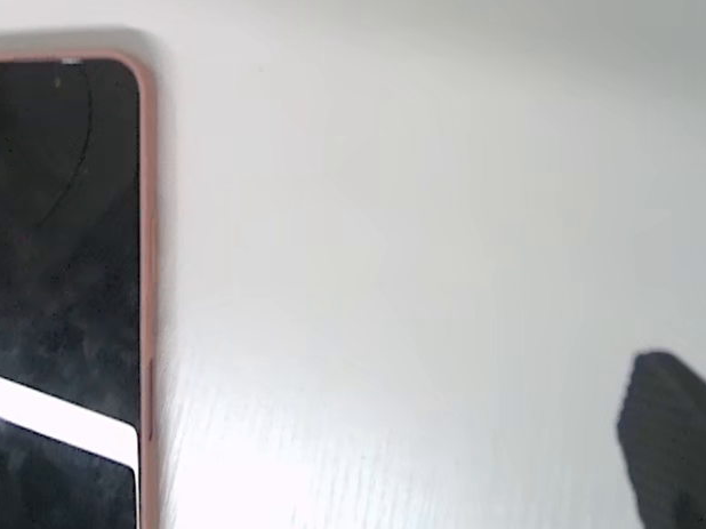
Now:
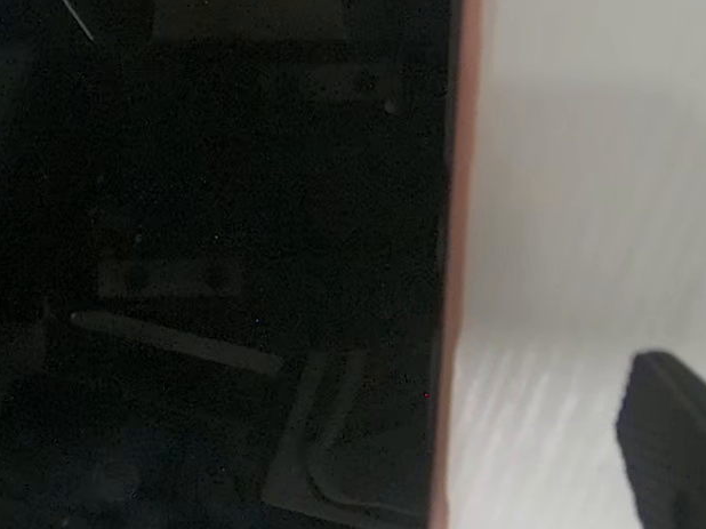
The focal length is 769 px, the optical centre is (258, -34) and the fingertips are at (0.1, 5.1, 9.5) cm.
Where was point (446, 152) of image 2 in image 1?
[136, 297]
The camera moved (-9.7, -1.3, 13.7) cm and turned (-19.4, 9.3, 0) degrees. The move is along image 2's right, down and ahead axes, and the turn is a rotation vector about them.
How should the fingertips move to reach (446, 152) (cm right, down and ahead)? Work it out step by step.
Same point in image 1: (136, 297)
Lens distortion: small
Corrected for the turn = (136, 297) rotated by (19.4, -9.3, 0) degrees = (18, 24)
Shift in x = 18 - 446 = -428 px
Pixels from centre = 18 - 258 = -240 px
Depth = (focal length × move right - pixels from centre × move ahead) / shift = (769 × (-9.7) - (-240) × 13.7) / (-428) = (-7459.3 - (-3288)) / (-428) = -4171.3 / (-428) = 9.7 cm
Right of the camera ≈ 2.4 cm
Down from the camera ≈ 2.2 cm
From the fingertips = (right, down, depth) - fingertips = (2.4, 2.2, 9.7) - (0.1, 5.1, 9.5) = (2.3, -2.9, 0.2) cm
Between the fingers? no
